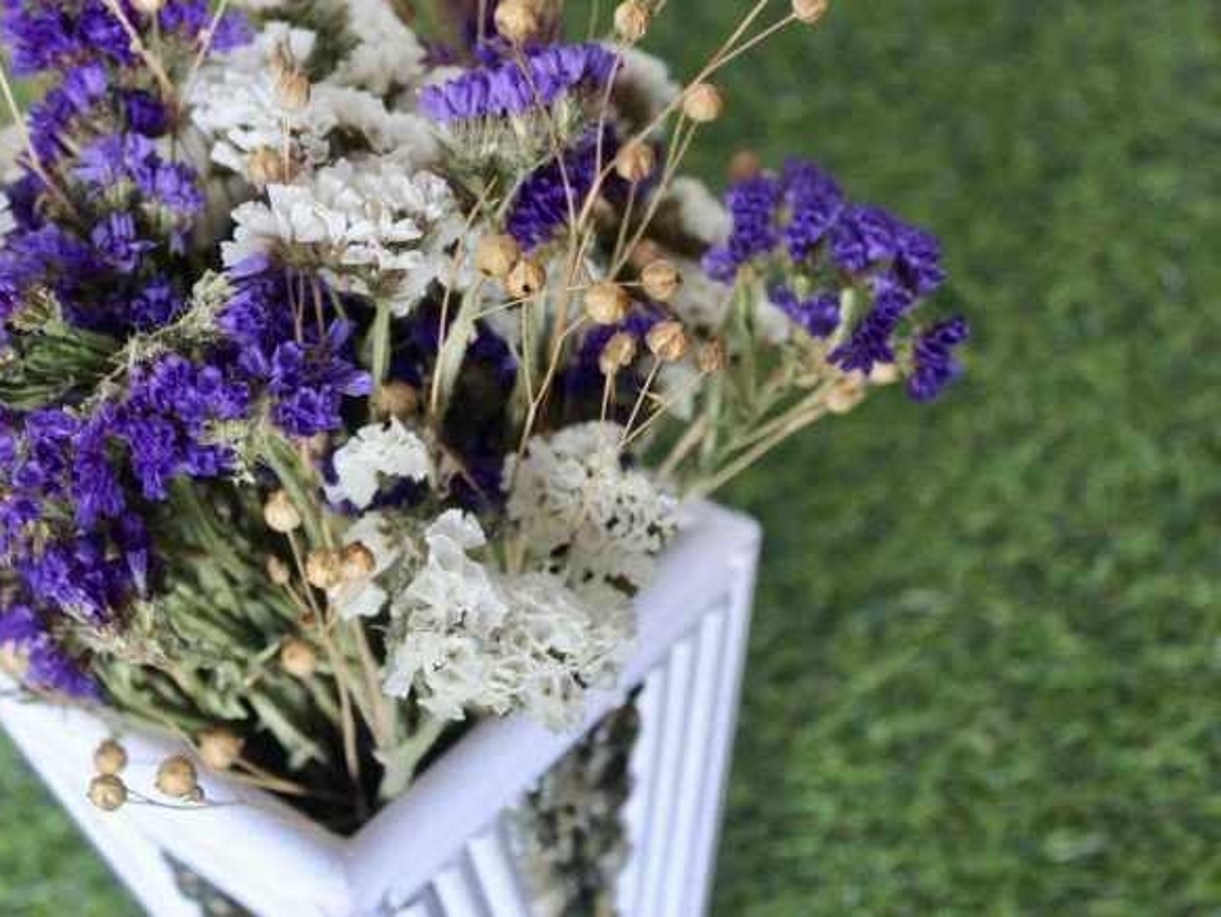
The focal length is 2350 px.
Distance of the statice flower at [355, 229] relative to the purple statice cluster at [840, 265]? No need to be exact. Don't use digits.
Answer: Nine centimetres.
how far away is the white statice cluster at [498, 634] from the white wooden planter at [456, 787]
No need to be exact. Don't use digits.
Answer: Five centimetres.
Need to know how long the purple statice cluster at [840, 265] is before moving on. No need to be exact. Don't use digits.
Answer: Five centimetres.
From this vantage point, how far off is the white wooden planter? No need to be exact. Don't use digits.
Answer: Forty-one centimetres.
